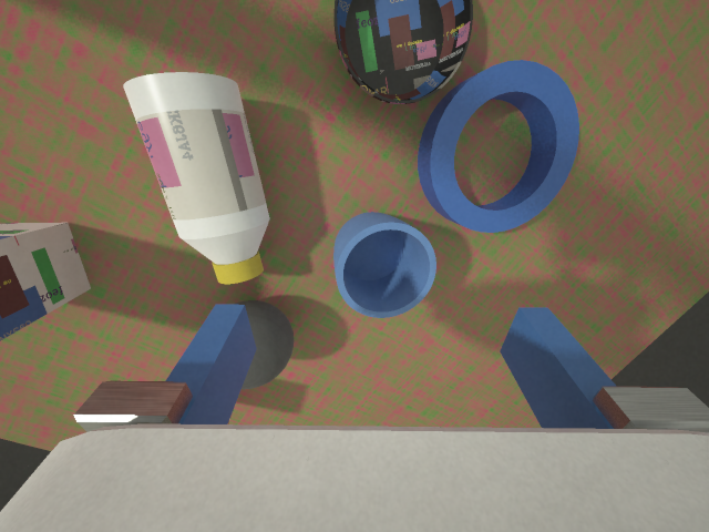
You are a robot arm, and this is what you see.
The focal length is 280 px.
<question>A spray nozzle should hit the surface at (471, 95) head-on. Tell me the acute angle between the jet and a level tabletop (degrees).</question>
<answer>approx. 90°</answer>
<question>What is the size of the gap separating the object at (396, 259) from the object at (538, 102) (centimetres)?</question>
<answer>approx. 2.7 cm</answer>
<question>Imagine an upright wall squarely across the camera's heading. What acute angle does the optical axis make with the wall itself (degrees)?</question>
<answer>approx. 22°</answer>
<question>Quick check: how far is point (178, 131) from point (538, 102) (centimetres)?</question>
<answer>approx. 21.9 cm</answer>
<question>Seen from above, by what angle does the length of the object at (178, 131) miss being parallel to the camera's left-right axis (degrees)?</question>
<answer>approx. 83°</answer>
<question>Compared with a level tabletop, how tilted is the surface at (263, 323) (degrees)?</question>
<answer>approx. 65°</answer>
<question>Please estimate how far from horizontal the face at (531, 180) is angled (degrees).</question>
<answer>approx. 90°</answer>
